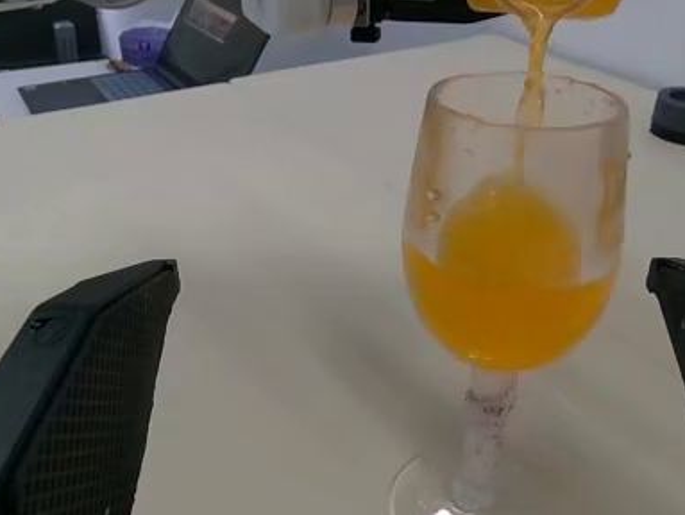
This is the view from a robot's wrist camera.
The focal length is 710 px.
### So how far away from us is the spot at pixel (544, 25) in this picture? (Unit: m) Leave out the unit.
0.217

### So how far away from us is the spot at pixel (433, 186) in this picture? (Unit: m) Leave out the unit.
0.204

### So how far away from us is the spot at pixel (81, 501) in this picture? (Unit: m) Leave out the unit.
0.070

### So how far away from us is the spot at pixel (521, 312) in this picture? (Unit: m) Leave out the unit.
0.203

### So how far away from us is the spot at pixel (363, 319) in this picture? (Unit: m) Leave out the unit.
0.410

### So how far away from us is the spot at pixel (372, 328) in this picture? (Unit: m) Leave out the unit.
0.403

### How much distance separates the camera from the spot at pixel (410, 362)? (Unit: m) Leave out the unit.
0.379

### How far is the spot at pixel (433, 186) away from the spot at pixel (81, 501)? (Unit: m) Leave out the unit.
0.151

